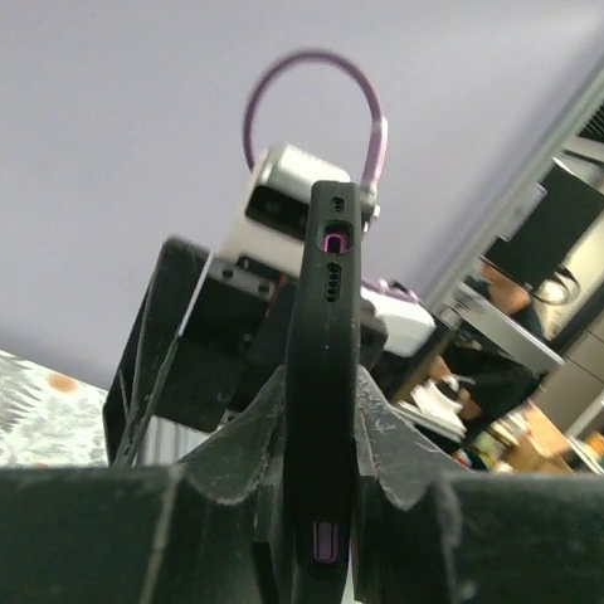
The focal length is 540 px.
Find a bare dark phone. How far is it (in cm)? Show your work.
Location: (324, 327)
Edge pixels: (286, 391), (355, 393)
Size in pixels = √((355 − 286)² + (393 − 391)²) = 69 px
Actual size ≈ 1.2 cm
Depth = focal length × actual size ÷ size in pixels = 540 × 1.2 ÷ 69 = 9.4 cm
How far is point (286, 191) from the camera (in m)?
0.252
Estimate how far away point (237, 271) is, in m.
0.281
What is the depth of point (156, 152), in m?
0.722
